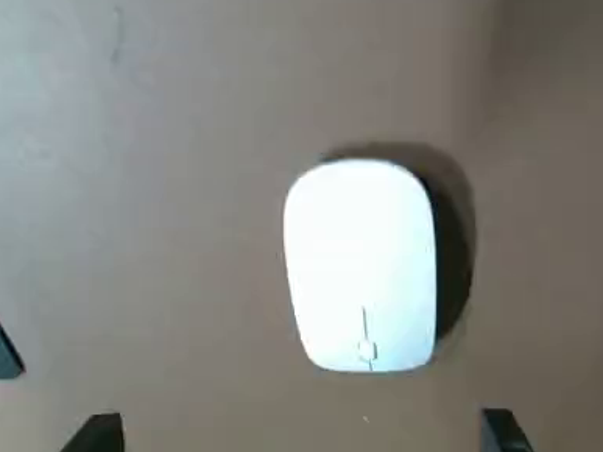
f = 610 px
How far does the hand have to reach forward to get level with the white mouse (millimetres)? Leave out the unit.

83

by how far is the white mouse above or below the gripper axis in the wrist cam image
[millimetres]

up: 41

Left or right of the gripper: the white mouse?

right

